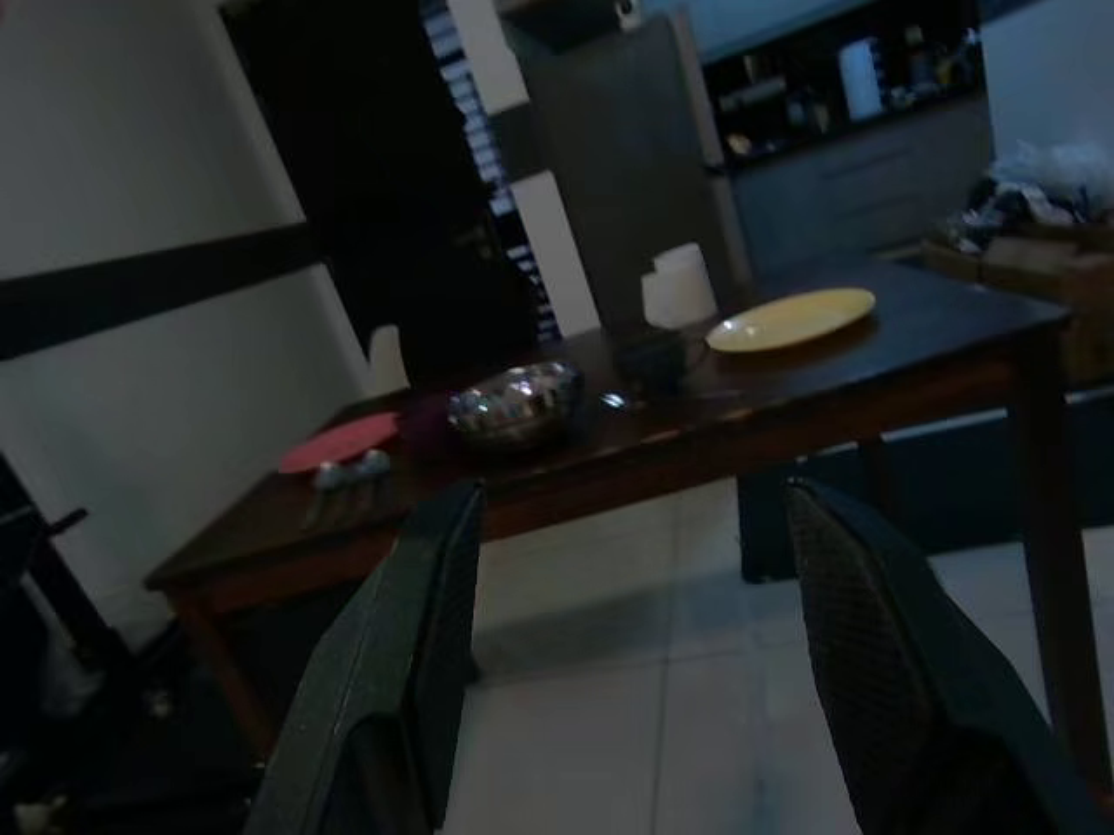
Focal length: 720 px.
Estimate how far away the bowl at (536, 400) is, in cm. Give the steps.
Real size ≈ 14.7 cm
Opposite edges: (460, 434), (582, 381)
Apparent size = √((582 − 460)² + (434 − 381)²) = 133 px
Distance = focal length × real size ÷ apparent size = 720 × 14.7 ÷ 133 = 79.6 cm
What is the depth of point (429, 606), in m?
0.078
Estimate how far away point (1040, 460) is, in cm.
67.6
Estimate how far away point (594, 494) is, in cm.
71.2
